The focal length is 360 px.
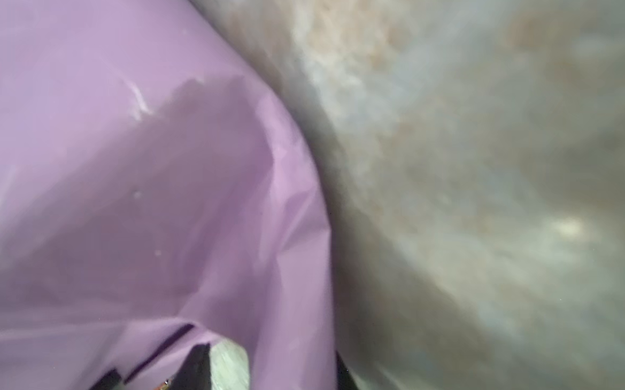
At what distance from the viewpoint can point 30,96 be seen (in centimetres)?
4.6

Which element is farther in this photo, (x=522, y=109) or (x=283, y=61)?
(x=283, y=61)

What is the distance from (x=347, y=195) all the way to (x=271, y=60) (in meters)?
0.03

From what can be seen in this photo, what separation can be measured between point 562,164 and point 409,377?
57mm

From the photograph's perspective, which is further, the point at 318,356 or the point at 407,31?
the point at 318,356

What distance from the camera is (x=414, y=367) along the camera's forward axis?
8.0cm

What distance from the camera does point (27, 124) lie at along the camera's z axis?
0.144 ft

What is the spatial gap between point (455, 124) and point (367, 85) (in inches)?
0.59

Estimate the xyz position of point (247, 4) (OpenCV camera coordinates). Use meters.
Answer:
(-0.014, -0.038, 0.072)

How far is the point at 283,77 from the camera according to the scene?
0.241 ft

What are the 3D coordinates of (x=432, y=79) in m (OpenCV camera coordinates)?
(0.015, -0.014, 0.049)

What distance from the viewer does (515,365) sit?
5.9 cm

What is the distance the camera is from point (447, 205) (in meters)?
0.06

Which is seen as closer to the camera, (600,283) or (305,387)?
(600,283)

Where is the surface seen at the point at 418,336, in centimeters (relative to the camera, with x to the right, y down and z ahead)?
(1.9, 2.5, 7.5)

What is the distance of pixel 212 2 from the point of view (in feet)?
0.27

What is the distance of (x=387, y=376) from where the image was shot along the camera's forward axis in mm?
90

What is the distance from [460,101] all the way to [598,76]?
0.01 metres

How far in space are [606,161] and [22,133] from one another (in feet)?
0.22

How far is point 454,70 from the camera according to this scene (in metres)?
0.05
